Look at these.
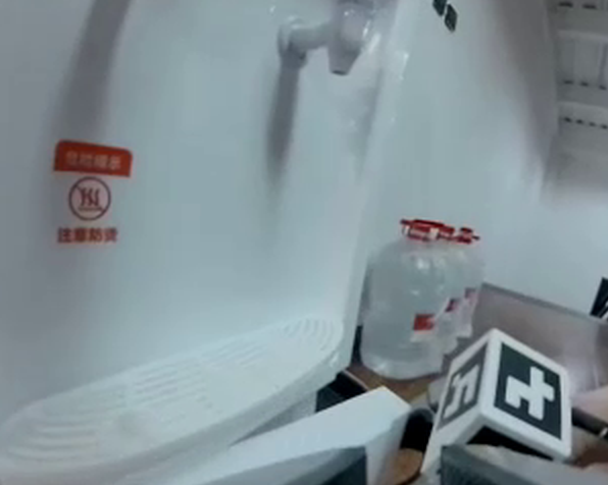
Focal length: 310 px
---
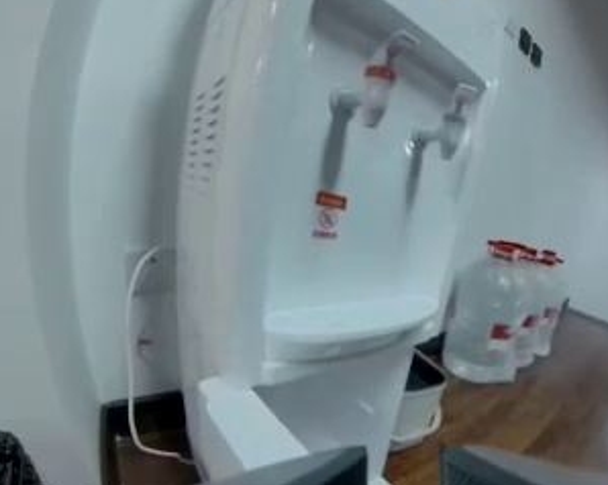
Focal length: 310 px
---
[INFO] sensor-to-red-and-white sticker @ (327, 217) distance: 11.3 in.
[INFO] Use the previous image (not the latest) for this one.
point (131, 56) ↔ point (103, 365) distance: 5.6 in.
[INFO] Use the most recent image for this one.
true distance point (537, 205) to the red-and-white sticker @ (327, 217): 56.2 in.
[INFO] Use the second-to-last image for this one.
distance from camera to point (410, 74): 36.9 in.
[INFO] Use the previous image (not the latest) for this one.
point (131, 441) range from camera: 4.2 in.
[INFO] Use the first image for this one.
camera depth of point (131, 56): 5.0 in.
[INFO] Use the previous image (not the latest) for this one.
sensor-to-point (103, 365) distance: 5.5 in.
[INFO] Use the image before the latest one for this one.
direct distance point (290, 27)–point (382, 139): 4.1 in.
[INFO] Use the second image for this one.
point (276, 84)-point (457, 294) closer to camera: Point (276, 84).
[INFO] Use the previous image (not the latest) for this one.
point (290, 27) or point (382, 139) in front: Point (290, 27).
